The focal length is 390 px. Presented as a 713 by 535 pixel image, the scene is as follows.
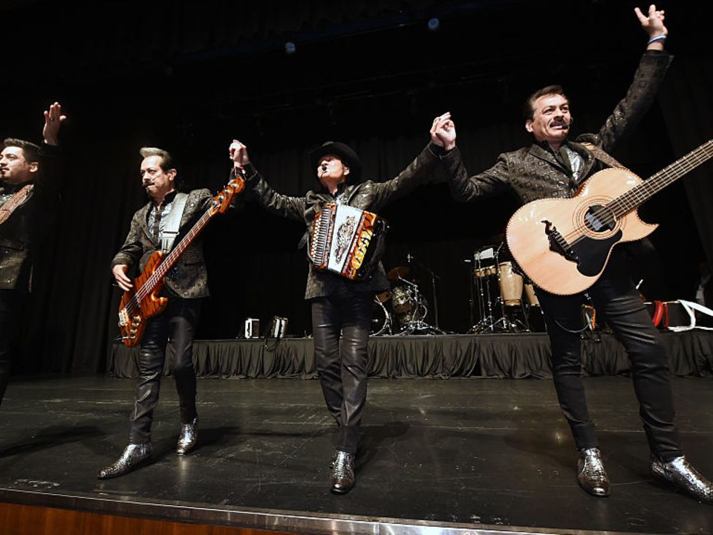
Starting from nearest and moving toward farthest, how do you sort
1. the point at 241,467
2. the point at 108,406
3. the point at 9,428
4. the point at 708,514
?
1. the point at 708,514
2. the point at 241,467
3. the point at 9,428
4. the point at 108,406

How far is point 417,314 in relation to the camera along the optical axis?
26.5ft

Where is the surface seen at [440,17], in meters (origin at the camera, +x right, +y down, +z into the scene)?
(1.27, -3.79, 5.98)

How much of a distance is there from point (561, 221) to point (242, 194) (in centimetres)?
190

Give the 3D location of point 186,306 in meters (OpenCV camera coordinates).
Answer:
(-1.14, 0.26, 2.54)

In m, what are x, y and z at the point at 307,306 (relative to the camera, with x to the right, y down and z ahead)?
(-1.40, 1.11, 10.97)

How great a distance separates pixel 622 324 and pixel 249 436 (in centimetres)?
244

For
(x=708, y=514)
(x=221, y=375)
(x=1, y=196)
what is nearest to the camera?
(x=708, y=514)

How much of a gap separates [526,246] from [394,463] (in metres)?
1.38

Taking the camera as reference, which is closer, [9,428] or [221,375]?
[9,428]

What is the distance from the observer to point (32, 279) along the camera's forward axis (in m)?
2.56

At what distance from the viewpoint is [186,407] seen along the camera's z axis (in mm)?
2567

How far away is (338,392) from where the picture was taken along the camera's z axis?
2.38 m

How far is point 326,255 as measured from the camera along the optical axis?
2176 millimetres

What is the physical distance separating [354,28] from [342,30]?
0.21 meters

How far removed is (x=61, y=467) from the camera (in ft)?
7.07

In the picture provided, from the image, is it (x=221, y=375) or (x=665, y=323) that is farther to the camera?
(x=221, y=375)

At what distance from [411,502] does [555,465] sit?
928 mm

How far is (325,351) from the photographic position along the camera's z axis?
7.60 ft

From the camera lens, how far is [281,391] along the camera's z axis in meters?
5.02

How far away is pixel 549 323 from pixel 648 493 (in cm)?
79

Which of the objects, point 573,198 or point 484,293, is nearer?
point 573,198

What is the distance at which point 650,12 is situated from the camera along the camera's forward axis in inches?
77.6
